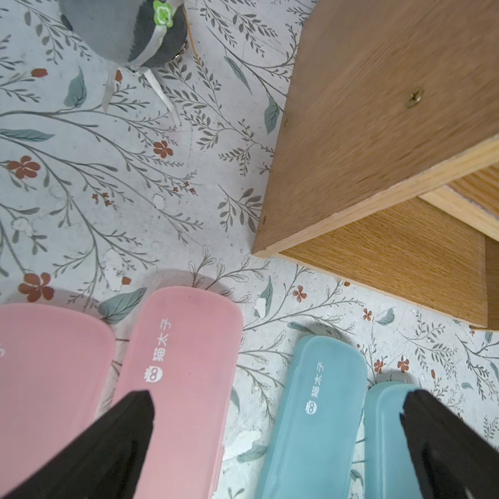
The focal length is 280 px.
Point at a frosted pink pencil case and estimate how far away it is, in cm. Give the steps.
Location: (181, 357)
Opposite edges: (117, 385), (228, 403)
Apparent span = √((228 - 117)² + (403 - 385)²) = 112 px
Physical span ≈ 7.2 cm
Depth = focal length · physical span / apparent span = 280 · 7.2 / 112 = 18.0 cm
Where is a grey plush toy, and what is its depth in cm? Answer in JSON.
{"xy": [134, 32], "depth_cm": 18.3}
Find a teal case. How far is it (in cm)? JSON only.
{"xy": [311, 448], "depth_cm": 23.2}
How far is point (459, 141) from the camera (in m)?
0.09
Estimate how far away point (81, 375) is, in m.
0.17
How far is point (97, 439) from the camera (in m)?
0.07
